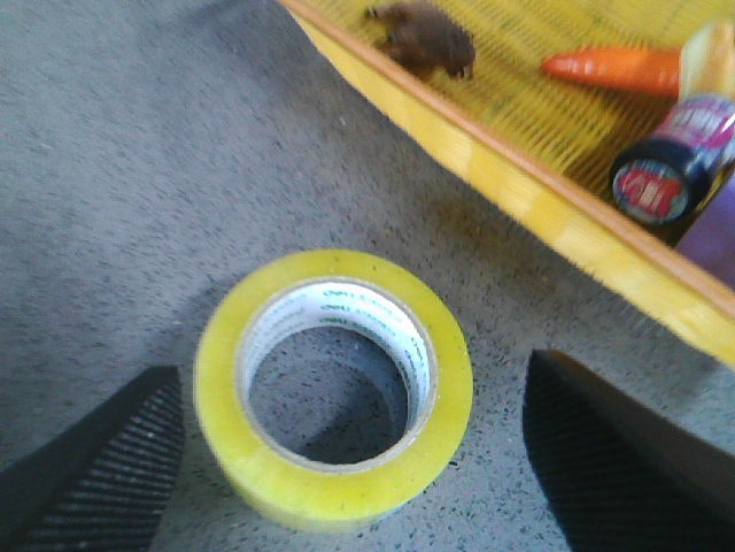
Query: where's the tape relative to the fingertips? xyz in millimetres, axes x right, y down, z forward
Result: (-1, -15, 131)
